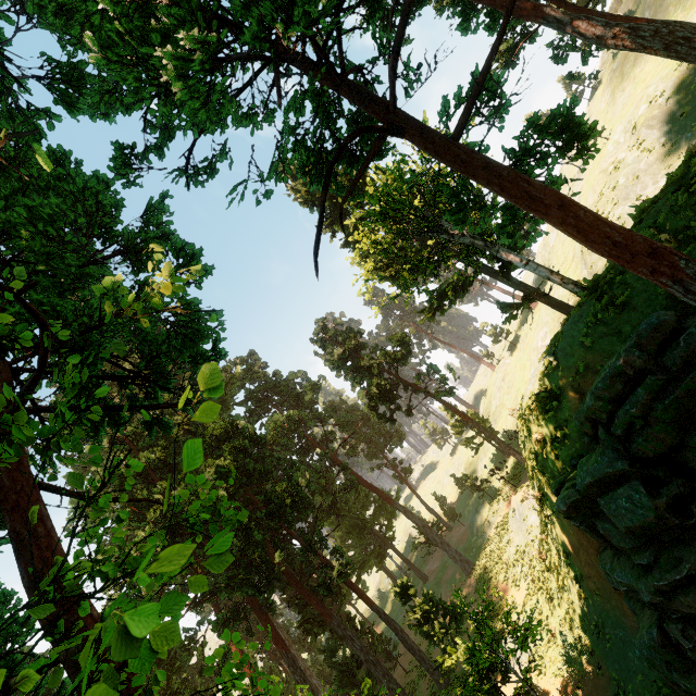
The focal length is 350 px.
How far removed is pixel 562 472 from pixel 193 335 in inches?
527

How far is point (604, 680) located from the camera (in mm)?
12383

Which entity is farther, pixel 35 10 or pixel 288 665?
pixel 288 665

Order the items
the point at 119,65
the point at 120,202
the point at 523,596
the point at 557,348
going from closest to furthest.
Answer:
the point at 119,65, the point at 120,202, the point at 557,348, the point at 523,596

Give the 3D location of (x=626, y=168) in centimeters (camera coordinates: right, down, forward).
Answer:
(2207, -1424, 2753)

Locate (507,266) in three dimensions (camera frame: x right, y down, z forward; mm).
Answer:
(10837, -5511, 23672)

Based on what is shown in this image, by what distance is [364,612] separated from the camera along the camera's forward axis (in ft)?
222

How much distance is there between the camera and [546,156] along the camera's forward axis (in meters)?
8.76

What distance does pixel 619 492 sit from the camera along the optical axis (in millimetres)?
8398

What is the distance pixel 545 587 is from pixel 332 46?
25.0 m

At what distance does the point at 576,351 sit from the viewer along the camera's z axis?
11773 mm

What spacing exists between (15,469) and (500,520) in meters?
32.8

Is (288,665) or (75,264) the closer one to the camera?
(75,264)

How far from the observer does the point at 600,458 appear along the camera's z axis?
887 centimetres

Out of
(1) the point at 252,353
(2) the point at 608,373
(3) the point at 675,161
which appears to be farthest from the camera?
(1) the point at 252,353

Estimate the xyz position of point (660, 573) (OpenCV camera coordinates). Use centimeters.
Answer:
(720, 520, 802)

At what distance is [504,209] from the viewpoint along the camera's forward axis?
30.2 feet

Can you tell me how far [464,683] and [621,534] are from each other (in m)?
7.83

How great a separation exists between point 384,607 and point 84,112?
73.1 meters

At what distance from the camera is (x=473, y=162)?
766 centimetres

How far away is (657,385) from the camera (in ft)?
24.6

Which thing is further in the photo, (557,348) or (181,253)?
(557,348)

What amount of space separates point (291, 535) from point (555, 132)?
2747 cm
